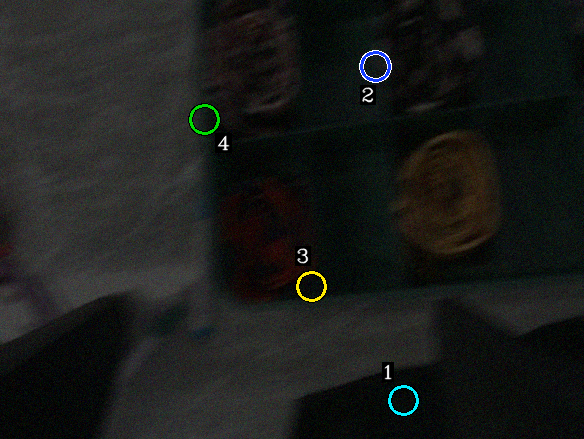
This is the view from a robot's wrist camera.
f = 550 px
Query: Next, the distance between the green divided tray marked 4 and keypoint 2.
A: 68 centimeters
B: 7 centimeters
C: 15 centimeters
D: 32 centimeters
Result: C: 15 centimeters
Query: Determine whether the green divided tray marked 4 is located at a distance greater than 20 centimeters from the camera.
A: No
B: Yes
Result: B: Yes
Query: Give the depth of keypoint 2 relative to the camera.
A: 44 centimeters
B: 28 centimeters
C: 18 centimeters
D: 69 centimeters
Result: A: 44 centimeters
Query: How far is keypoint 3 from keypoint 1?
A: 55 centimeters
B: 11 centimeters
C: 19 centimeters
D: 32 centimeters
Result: B: 11 centimeters
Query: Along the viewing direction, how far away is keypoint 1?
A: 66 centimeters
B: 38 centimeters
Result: B: 38 centimeters
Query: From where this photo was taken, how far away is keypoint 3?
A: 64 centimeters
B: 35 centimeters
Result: B: 35 centimeters
